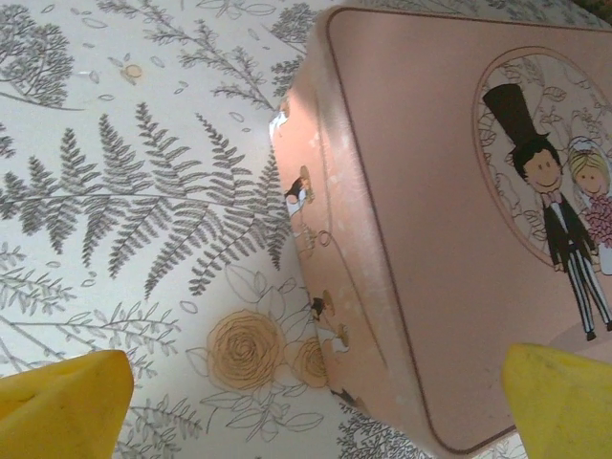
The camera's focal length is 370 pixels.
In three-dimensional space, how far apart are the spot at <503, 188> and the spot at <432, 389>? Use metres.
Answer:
0.091 m
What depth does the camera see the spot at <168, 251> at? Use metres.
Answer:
0.187 m
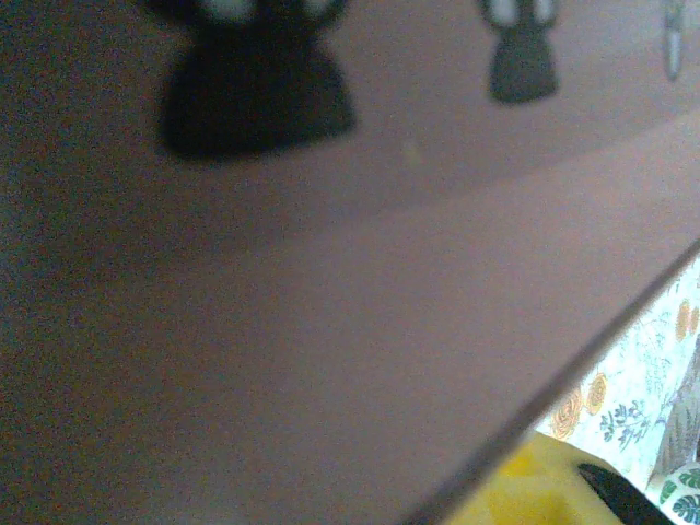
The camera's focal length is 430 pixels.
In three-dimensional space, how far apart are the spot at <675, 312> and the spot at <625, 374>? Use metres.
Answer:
0.108 m
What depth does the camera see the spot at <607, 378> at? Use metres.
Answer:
0.265 m
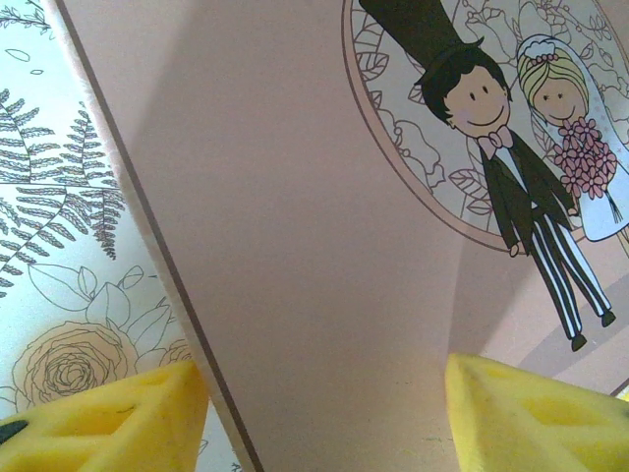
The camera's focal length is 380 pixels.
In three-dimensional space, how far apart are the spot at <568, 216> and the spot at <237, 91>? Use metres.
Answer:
0.103 m
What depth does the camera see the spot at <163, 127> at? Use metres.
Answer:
0.084 m
